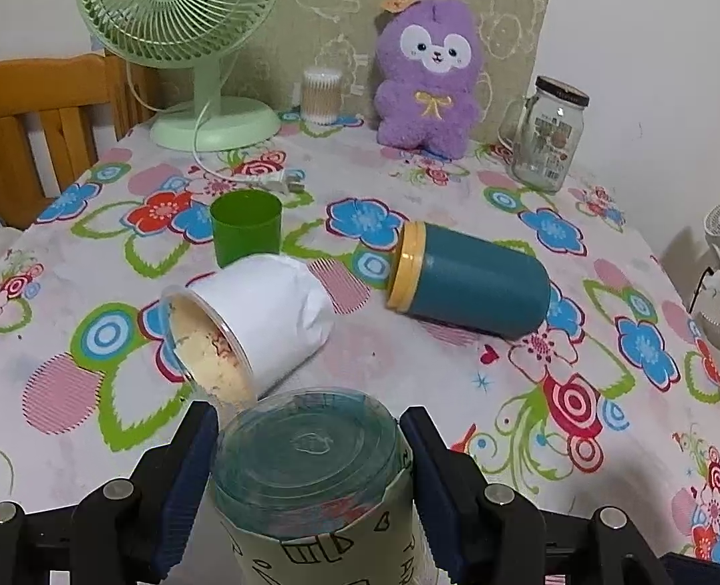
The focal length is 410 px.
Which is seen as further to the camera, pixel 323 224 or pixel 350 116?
pixel 350 116

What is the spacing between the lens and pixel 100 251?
289mm

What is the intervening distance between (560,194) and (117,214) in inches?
20.92

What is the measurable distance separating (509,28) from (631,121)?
0.883ft

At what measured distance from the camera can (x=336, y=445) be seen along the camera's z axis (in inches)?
4.16

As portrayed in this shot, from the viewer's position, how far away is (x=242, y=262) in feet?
0.689

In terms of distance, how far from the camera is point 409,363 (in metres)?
0.256

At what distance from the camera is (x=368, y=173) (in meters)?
0.442

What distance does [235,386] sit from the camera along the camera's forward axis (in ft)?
0.718

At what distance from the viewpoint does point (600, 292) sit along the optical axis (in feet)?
1.152

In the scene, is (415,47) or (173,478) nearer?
(173,478)

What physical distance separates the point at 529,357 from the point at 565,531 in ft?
0.728

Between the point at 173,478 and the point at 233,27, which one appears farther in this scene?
the point at 233,27

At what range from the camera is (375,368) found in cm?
25.0

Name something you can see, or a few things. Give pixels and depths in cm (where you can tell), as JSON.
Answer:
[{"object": "green cup", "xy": [246, 227]}, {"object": "yellow lid", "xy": [407, 268], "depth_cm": 25.2}, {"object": "green fan", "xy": [194, 13], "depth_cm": 30.3}, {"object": "clear plastic cup", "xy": [334, 521]}, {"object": "white paper-wrapped cup", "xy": [254, 317], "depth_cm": 18.2}]

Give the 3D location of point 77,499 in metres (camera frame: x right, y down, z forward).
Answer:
(-0.140, 0.106, 0.153)

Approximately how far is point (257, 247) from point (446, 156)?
12.88 inches

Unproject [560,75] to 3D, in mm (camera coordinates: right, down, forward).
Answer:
(319, -330, 514)
